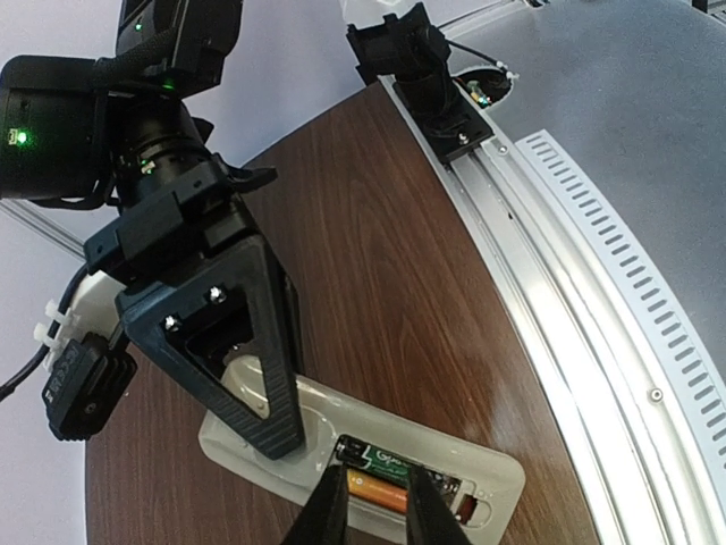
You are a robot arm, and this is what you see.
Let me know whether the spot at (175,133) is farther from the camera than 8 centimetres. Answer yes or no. yes
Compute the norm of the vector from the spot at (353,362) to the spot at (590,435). 21.0 centimetres
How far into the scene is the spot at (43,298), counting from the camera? 57.8 centimetres
